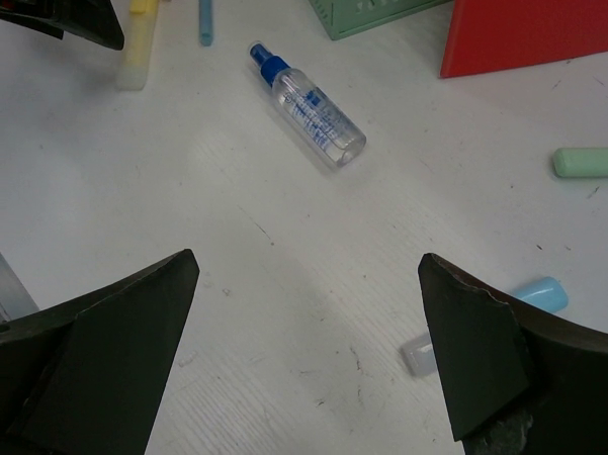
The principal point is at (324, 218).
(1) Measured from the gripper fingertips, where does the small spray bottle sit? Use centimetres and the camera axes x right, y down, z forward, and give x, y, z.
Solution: (-0.5, -10.4, 16.2)
